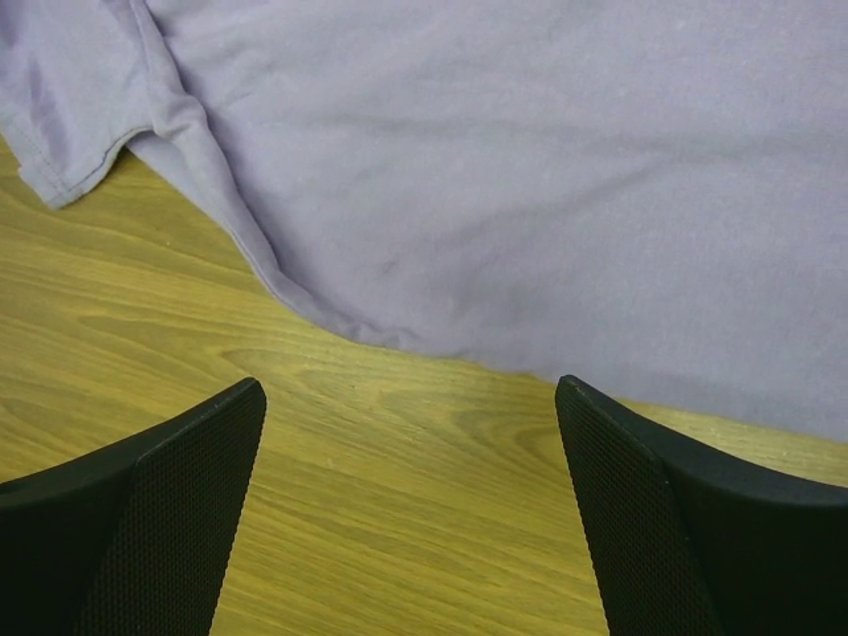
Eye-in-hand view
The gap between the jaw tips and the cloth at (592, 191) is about 11.7 centimetres.
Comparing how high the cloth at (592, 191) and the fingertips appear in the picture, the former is higher.
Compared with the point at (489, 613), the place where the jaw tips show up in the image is higher.
